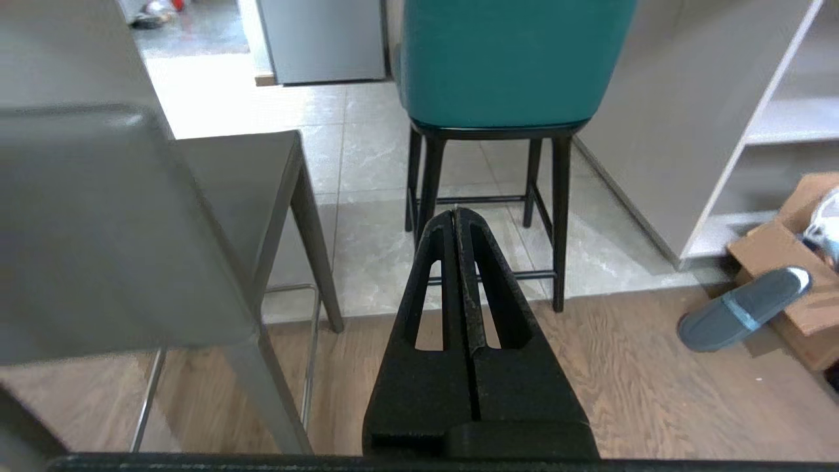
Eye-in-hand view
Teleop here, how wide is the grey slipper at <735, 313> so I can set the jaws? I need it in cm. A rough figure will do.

10 cm

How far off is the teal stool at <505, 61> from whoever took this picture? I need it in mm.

673 mm

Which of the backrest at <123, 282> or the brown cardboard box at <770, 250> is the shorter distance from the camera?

The backrest

